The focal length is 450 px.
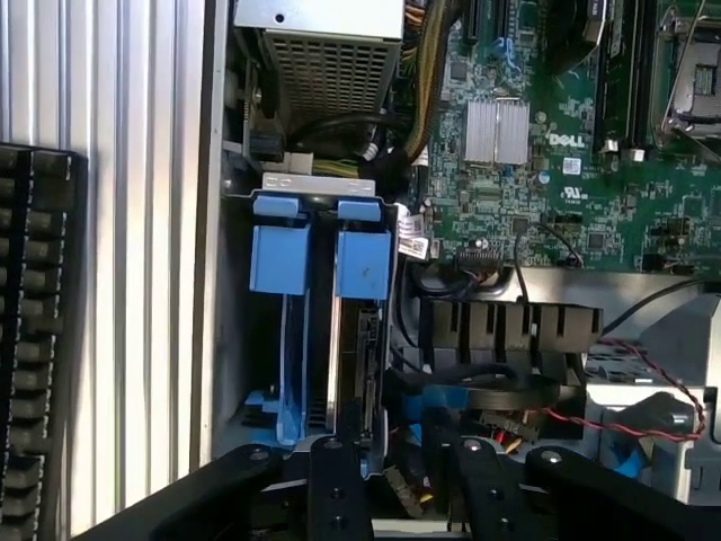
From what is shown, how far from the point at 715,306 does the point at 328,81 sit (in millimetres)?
246

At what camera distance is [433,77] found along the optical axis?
23.5cm

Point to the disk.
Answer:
(361, 337)

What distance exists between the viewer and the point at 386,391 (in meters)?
0.202

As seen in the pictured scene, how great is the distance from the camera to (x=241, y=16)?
16.1 centimetres

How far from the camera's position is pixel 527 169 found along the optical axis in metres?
0.319

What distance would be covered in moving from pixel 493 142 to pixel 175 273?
9.92 inches

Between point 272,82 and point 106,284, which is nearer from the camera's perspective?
point 272,82

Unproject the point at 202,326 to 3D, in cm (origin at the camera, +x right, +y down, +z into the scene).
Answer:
(-5.8, 1.9, 16.3)

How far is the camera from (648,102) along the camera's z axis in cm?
31.8

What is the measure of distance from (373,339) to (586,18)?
0.728 ft

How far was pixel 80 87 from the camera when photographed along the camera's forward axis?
322mm

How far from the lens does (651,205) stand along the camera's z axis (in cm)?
32.7

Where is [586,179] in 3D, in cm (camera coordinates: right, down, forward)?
(16.6, -7.0, 32.2)

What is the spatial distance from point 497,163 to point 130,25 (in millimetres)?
287

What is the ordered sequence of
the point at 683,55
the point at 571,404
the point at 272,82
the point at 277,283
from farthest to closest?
the point at 683,55 → the point at 571,404 → the point at 272,82 → the point at 277,283

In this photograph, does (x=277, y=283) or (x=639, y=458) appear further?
(x=639, y=458)

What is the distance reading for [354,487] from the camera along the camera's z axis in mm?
86
